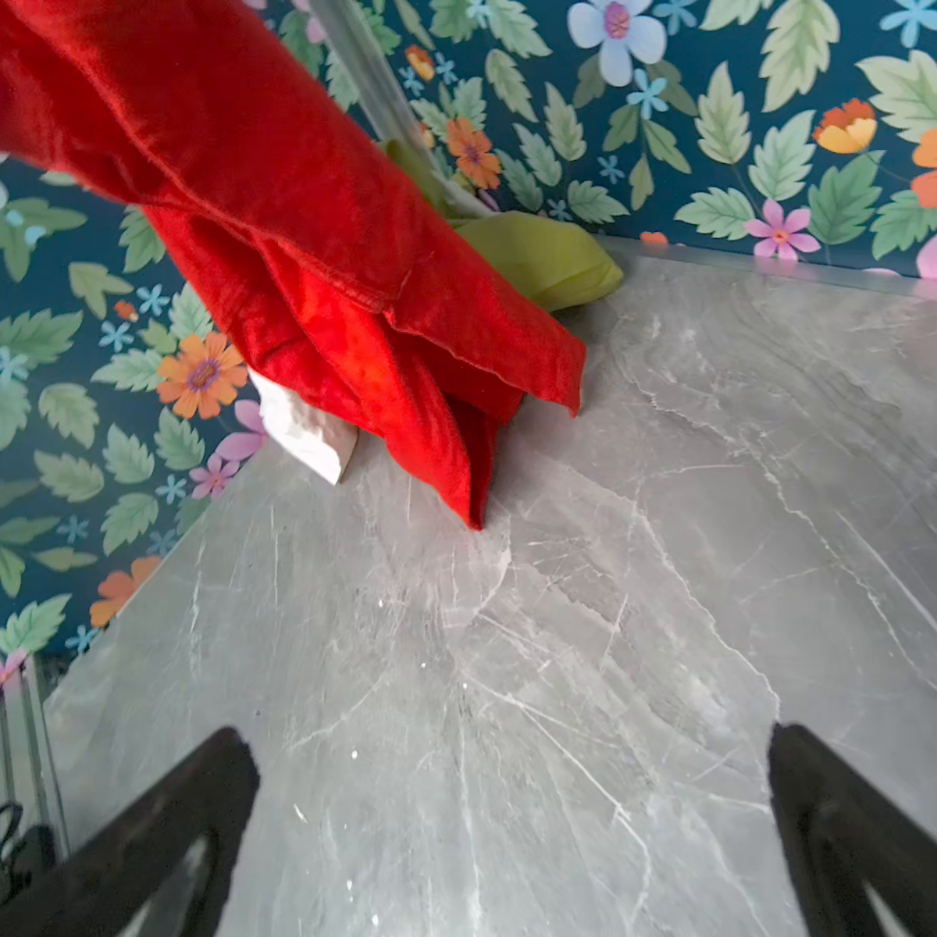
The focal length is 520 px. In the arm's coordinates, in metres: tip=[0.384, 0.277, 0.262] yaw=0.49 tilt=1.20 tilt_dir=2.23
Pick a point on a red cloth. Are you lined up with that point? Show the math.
Red cloth: pixel (156, 99)
Spot straight below the gripper: (697, 855)
Error right in the image ≈ -0.092 m
Error up in the image ≈ 0.183 m
Image right, in the arm's axes = (cos(yaw), sin(yaw)) = (cos(0.49), sin(0.49)) = (0.882, 0.471)
Image up, in the arm's axes = (-sin(yaw), cos(yaw)) = (-0.471, 0.882)
Move = error right * image right + error up * image up = -0.092 * (0.882, 0.471) + 0.183 * (-0.471, 0.882) = (-0.167, 0.118) m
New position = tip + move = (0.384, 0.277) + (-0.167, 0.118) = (0.217, 0.395) m
Distance to move = sqrt((-0.167)^2 + 0.118^2) = 0.204 m
Lined up (within 0.02 m)? 0.204 >= 0.02, so no
